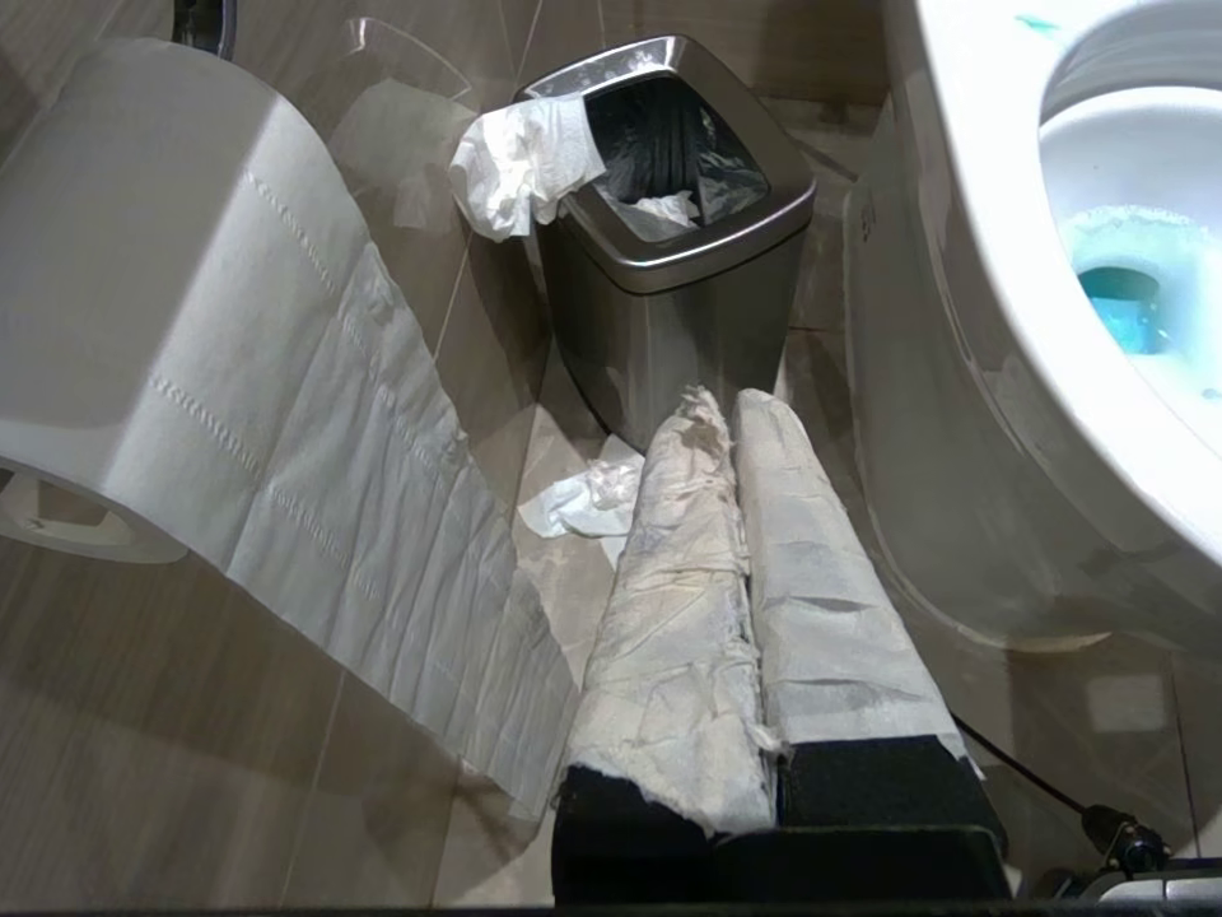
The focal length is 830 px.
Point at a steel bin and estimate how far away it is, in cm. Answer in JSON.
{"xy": [666, 255], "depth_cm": 58.1}
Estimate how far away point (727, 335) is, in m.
0.684
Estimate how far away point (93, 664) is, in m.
0.268
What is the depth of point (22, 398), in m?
0.141
